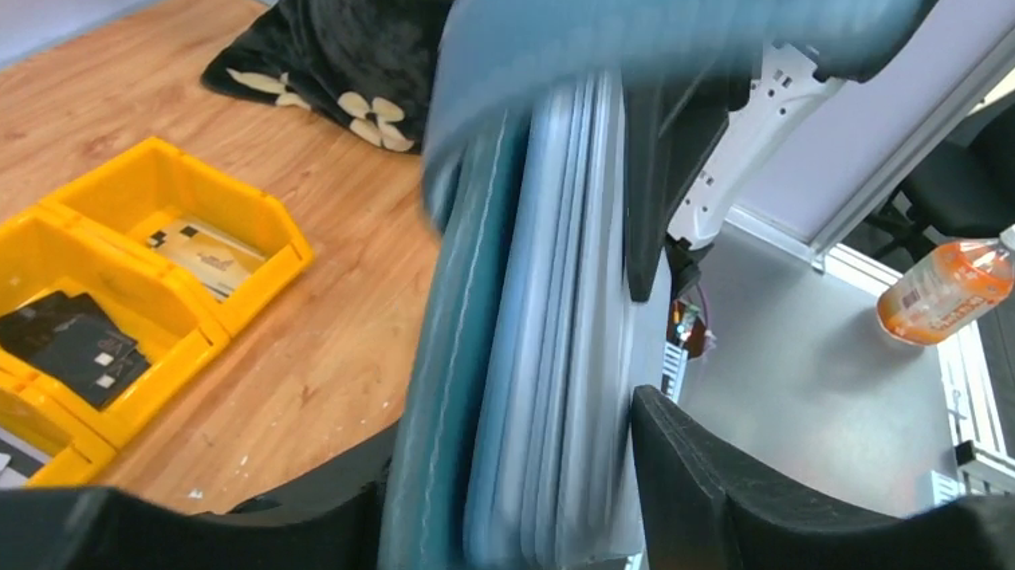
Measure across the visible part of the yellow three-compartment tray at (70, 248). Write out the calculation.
True size ≈ 18.6 cm
Edge pixels: (25, 212), (189, 378)
Size in pixels = √((189 - 25)² + (378 - 212)²) = 233 px
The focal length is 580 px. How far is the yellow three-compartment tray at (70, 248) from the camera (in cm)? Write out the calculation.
Depth = focal length × true size / size in pixels = 580 × 18.6 / 233 = 46.3 cm
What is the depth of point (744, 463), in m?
0.09
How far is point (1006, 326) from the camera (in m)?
2.50
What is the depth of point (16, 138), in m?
0.59
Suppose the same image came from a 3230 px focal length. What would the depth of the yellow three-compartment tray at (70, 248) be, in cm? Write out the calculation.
Depth = focal length × true size / size in pixels = 3230 × 18.6 / 233 = 257.8 cm
